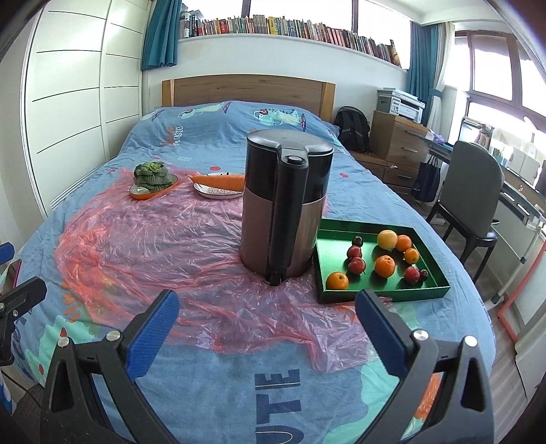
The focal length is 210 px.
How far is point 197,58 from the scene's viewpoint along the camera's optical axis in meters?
1.35

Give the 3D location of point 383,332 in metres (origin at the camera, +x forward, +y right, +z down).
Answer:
(0.072, 0.050, 0.045)

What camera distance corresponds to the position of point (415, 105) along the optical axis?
132.5cm

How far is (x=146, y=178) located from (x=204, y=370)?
565 millimetres

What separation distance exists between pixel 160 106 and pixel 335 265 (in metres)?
2.06

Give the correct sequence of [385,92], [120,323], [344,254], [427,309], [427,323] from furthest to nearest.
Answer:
[385,92] > [344,254] > [427,309] > [427,323] > [120,323]

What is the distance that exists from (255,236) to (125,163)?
914 millimetres

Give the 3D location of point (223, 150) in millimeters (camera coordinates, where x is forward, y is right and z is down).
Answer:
(1004, -225, -399)

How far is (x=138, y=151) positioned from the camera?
1007 mm

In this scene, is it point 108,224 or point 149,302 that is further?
point 108,224

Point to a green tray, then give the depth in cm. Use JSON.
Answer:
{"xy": [331, 243], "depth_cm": 45.8}

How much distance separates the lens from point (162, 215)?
495 mm

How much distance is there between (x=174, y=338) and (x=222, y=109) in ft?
4.42

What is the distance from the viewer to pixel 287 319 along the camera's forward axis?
0.29m

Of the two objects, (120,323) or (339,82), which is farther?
(339,82)

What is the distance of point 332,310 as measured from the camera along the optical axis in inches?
11.68

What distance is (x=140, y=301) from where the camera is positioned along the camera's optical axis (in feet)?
0.95

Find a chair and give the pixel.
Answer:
[474,198]

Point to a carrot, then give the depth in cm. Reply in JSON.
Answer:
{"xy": [218, 184], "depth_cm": 60.6}

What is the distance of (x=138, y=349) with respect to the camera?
62 millimetres
